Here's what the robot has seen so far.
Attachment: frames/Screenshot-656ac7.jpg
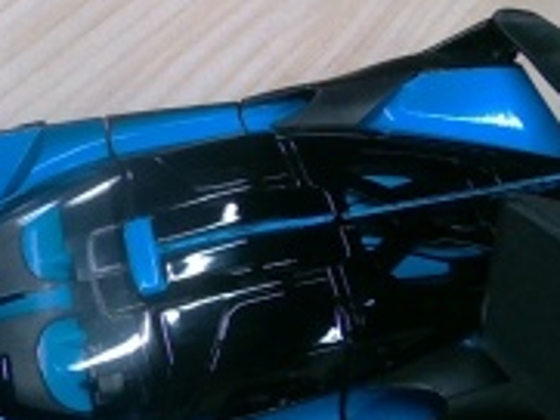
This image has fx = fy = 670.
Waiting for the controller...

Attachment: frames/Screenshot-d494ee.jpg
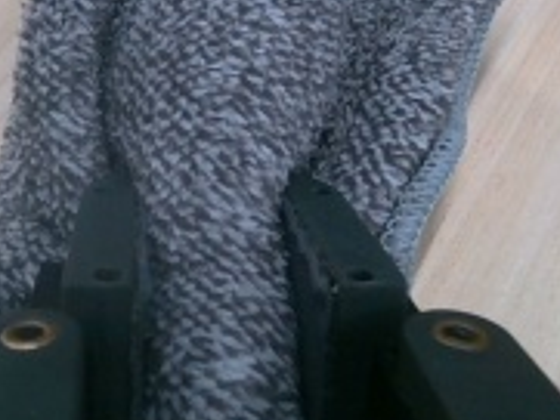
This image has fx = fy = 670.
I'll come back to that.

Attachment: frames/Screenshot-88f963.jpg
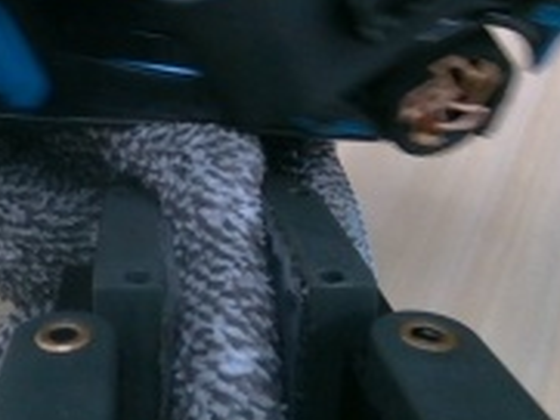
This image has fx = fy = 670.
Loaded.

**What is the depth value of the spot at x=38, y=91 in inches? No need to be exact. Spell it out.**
three inches

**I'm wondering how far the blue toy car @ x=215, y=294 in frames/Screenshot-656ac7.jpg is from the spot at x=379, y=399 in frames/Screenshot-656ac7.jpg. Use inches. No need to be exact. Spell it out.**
one inch

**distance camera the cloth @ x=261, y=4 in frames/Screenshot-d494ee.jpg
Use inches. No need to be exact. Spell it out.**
four inches

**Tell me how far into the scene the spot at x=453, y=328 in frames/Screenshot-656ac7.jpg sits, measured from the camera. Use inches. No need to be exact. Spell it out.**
four inches

